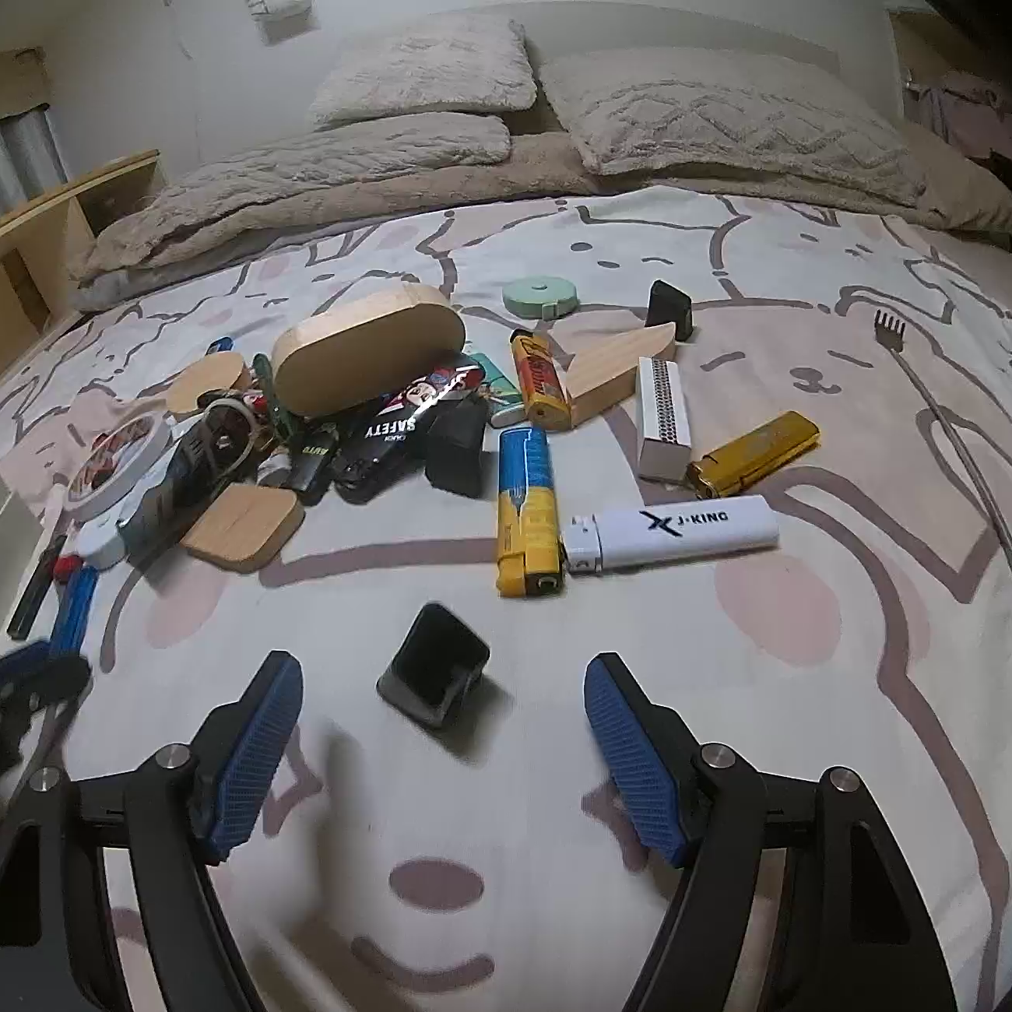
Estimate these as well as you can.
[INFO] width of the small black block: 2.2 cm
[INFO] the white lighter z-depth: 14.4 cm
